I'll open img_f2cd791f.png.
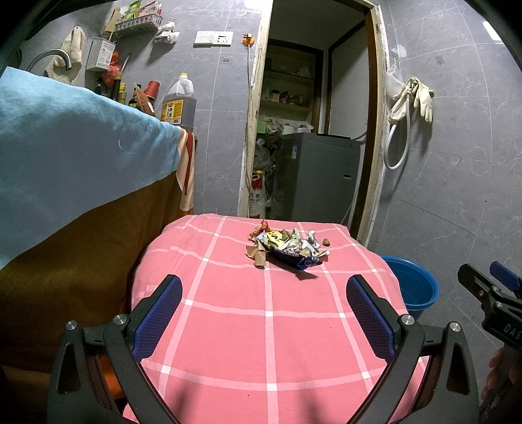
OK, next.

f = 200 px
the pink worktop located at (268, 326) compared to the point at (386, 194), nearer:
pink worktop located at (268, 326)
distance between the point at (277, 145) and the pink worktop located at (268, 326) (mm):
1625
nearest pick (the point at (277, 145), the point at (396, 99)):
point at (396, 99)
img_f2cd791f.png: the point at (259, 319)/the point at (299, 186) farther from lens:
point at (299, 186)
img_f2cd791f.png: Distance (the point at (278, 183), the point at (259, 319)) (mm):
1491
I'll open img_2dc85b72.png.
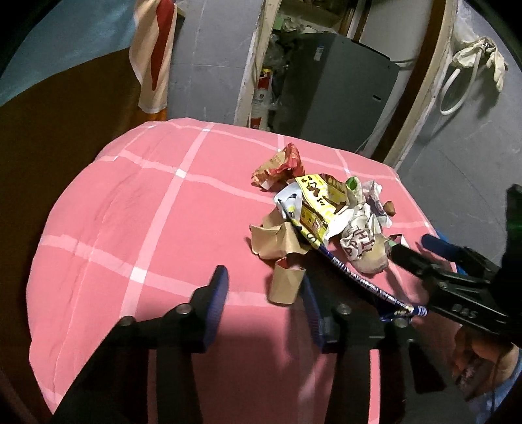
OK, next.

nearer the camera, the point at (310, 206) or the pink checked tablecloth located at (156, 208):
pink checked tablecloth located at (156, 208)
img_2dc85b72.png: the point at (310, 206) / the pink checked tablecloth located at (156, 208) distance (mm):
129
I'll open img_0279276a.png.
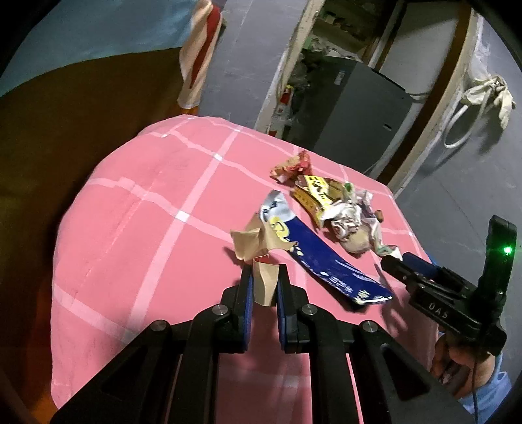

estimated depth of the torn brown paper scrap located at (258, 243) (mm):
133
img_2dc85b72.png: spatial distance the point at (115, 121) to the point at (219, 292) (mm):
299
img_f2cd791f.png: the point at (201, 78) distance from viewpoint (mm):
677
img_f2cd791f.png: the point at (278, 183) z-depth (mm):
1650
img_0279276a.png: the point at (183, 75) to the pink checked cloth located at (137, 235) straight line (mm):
341
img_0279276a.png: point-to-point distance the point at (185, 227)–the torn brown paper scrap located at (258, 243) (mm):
61
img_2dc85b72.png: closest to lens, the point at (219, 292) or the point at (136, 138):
point at (219, 292)
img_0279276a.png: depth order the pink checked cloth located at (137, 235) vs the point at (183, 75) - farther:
point at (183, 75)
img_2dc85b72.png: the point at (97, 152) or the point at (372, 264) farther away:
point at (97, 152)
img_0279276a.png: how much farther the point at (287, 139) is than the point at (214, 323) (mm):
1438
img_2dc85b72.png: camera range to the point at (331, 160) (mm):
290
